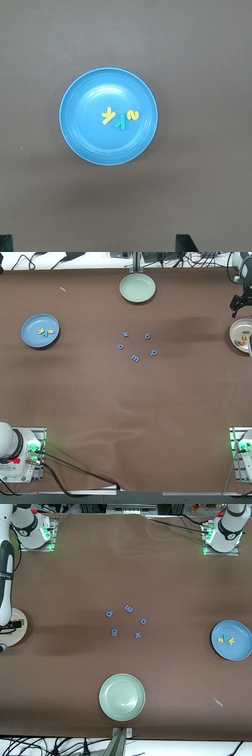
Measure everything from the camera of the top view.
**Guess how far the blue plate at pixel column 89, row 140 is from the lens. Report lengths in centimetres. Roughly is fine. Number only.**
58

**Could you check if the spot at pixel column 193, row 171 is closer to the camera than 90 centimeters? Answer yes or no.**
yes

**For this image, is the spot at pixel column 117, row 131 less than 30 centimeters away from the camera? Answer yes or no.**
no

